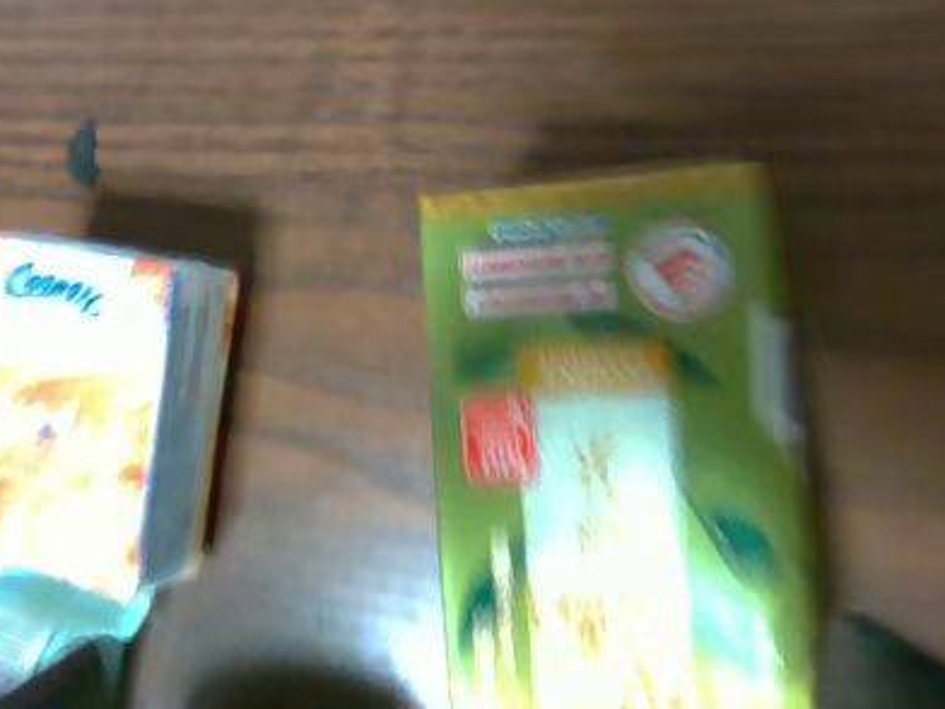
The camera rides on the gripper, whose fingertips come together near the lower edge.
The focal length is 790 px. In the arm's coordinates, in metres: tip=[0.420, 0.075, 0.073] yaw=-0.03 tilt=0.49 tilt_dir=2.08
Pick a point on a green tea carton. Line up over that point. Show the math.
Green tea carton: at (618, 430)
Spot straight below the gripper: (517, 611)
Error right in the picture ~ 0.016 m
Error up in the picture ~ 0.031 m
Picture right, in the arm's axes = (cos(yaw), sin(yaw)) = (cos(-0.03), sin(-0.03)) = (1.000, -0.030)
Picture up, in the arm's axes = (-sin(yaw), cos(yaw)) = (0.030, 1.000)
Move = error right * picture right + error up * picture up = 0.016 * (1.000, -0.030) + 0.031 * (0.030, 1.000) = (0.017, 0.031) m
Target = tip + move = (0.420, 0.075) + (0.017, 0.031) = (0.437, 0.106) m
Distance to move = sqrt(0.017**2 + 0.031**2) = 0.035 m
Lined up before the move (within 0.02 m)? 0.035 >= 0.02, so no
